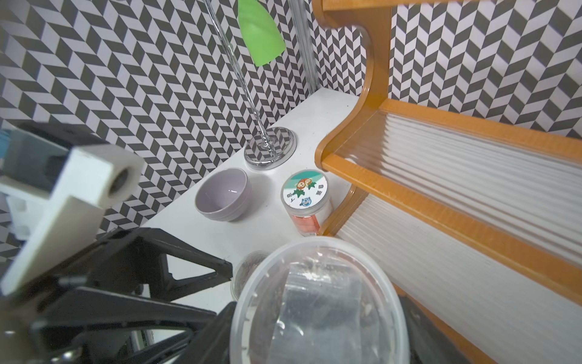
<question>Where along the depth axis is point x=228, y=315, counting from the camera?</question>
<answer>About 8.3 centimetres from the camera.</answer>
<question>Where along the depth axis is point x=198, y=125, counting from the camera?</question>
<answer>About 55.9 centimetres from the camera.</answer>
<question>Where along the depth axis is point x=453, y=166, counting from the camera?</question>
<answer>About 20.6 centimetres from the camera.</answer>
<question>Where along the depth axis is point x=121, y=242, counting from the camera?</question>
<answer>About 15.7 centimetres from the camera.</answer>
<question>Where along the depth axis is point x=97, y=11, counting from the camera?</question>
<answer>About 37.5 centimetres from the camera.</answer>
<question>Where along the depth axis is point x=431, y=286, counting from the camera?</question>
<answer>About 27.3 centimetres from the camera.</answer>
